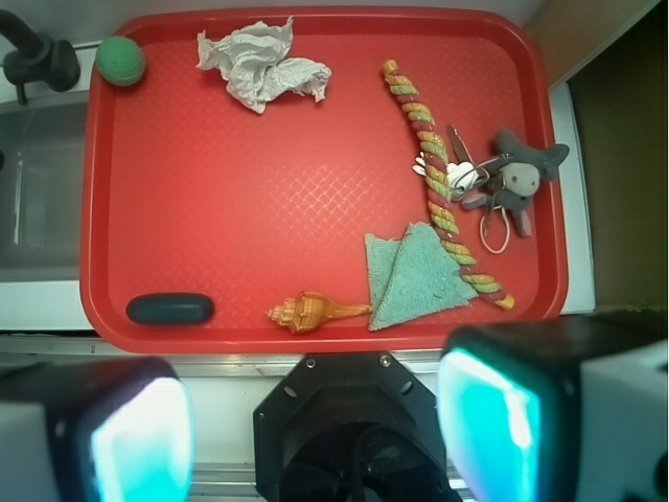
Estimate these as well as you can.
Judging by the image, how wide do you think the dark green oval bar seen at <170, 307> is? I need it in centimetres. 2.4 centimetres
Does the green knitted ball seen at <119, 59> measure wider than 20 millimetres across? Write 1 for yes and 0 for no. 1
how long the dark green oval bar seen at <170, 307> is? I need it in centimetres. 6.6 centimetres
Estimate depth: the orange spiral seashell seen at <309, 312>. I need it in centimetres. 25.4 centimetres
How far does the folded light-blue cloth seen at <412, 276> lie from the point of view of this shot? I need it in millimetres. 268 millimetres
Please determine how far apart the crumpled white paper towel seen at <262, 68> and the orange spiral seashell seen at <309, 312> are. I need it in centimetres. 20.0 centimetres
